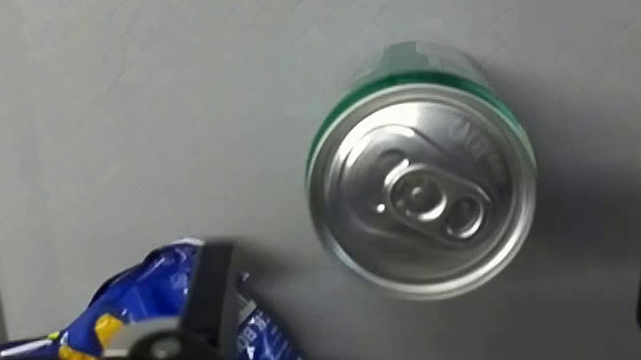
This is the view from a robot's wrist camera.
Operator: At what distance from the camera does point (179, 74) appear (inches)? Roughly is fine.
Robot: About 11 in.
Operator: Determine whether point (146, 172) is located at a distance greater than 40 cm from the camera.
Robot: No
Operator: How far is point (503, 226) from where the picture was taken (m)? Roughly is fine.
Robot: Approximately 0.18 m.
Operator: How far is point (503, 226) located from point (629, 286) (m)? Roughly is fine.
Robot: About 0.14 m.
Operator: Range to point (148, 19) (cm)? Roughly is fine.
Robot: It's roughly 28 cm from the lens.
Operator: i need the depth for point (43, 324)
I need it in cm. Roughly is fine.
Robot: I'd estimate 32 cm.
